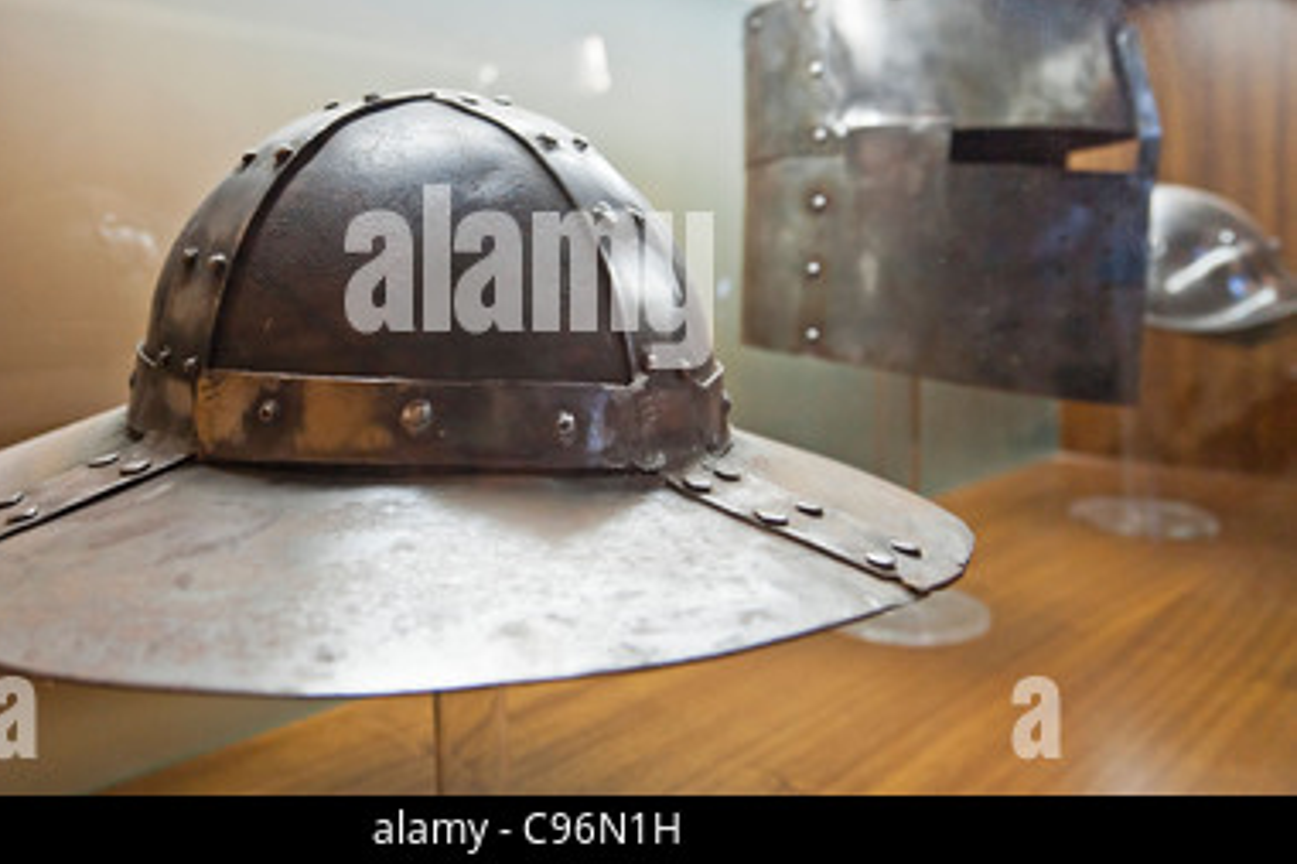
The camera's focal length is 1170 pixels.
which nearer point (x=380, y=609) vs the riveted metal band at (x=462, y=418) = point (x=380, y=609)
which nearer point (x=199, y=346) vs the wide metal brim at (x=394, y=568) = wide metal brim at (x=394, y=568)
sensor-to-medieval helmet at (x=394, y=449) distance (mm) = 398
